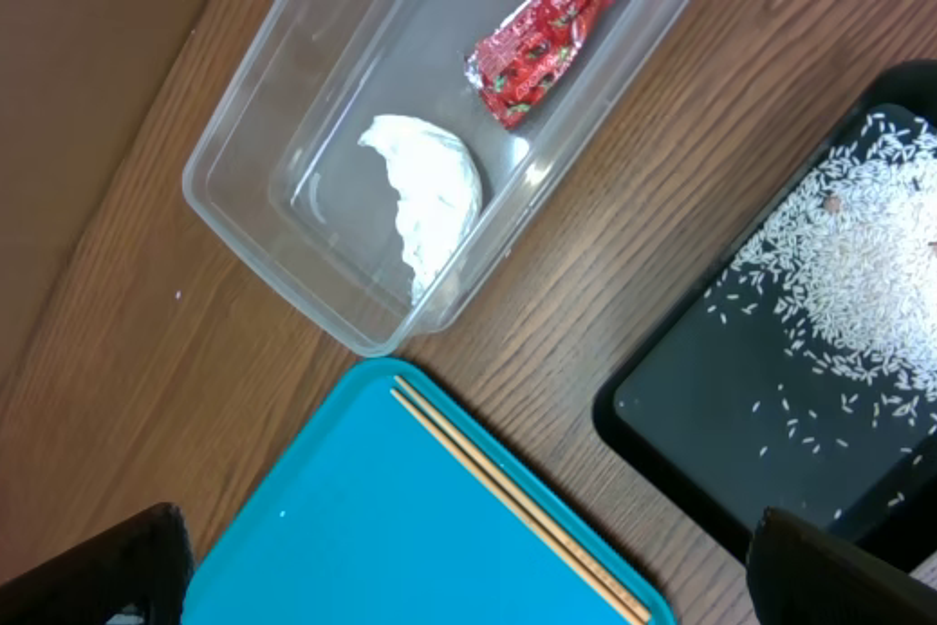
Would the red wrapper at <520, 60> remain out ahead of the end effector after it moves 30 inches forward?
no
Determine the axial distance between the fingertips and the teal tray at <372, 557>. (in inches)
10.5 inches
Give the horizontal offset in the image from the fingertips to the teal tray at <372, 557>. (in inches)
2.9 inches to the left
Do you need to move left to be aligned with the red wrapper at <520, 60>?
no
